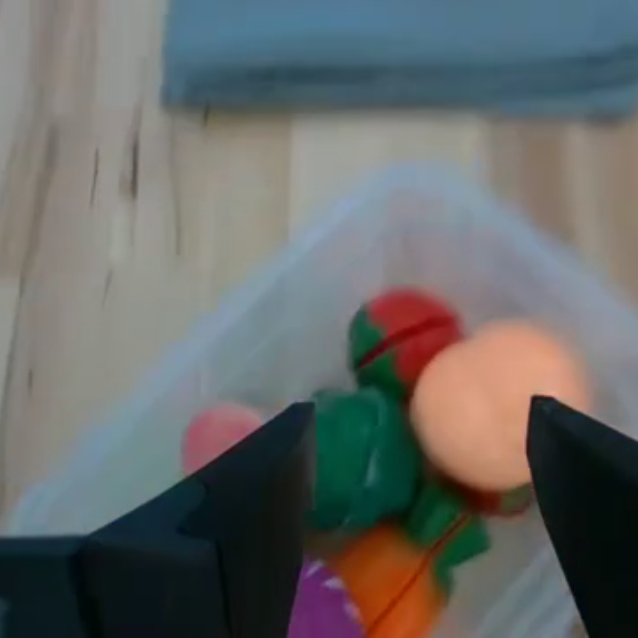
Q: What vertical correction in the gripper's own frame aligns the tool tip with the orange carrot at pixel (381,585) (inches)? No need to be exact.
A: 3in down.
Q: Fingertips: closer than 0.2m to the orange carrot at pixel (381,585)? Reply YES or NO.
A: YES
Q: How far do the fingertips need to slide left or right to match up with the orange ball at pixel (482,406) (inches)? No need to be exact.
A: 1in to the right.
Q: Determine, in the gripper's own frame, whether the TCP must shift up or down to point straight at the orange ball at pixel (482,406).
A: Down.
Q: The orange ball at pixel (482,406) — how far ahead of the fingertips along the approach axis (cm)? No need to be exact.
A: About 5cm.
